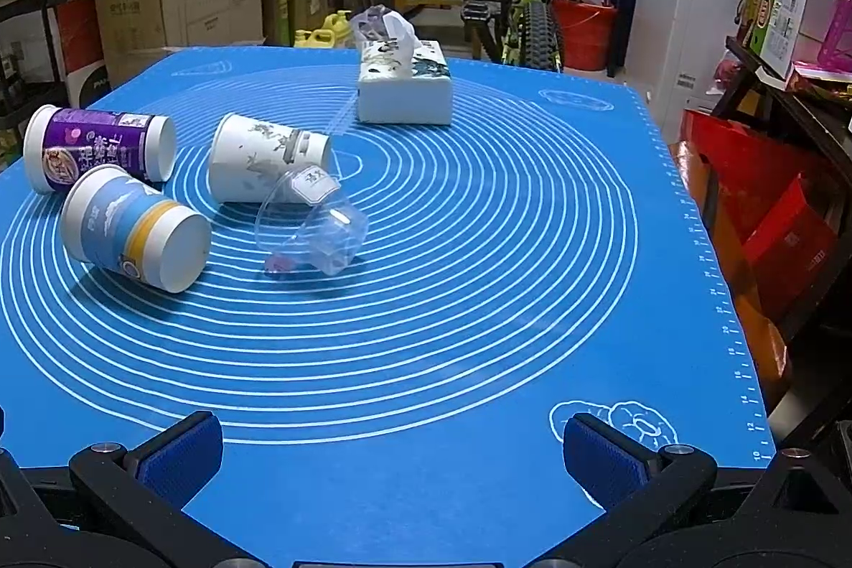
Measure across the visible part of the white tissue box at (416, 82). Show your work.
True span ≈ 8.7 cm
Edge pixels: (358, 81), (451, 83)
Apparent span = sqrt((451 - 358)^2 + (83 - 81)^2) = 93 px
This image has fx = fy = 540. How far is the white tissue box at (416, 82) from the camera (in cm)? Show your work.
Distance = focal length * true span / apparent span = 540 * 8.7 / 93 = 50.5 cm
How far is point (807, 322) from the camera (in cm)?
62.2
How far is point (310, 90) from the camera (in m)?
0.580
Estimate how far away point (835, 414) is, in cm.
58.0
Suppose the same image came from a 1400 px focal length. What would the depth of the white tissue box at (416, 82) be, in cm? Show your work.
Distance = focal length * true span / apparent span = 1400 * 8.7 / 93 = 131.0 cm
